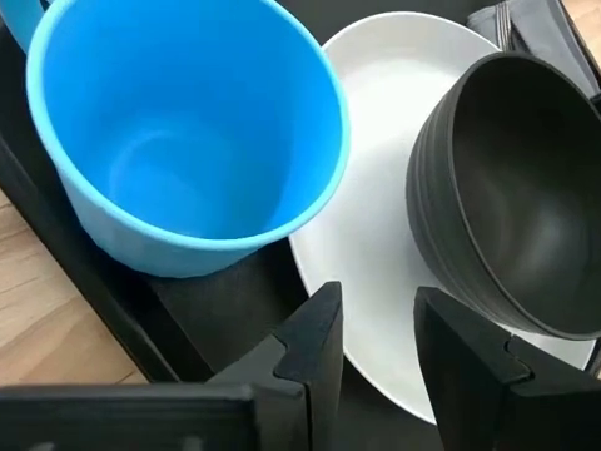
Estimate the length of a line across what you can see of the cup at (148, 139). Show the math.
Actual size ≈ 7.9 cm
Endpoints: (40, 139), (347, 139)
Apparent size = 347 - 40 = 307 px
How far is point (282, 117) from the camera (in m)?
0.161
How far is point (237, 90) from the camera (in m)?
0.164
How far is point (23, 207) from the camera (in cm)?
14.3
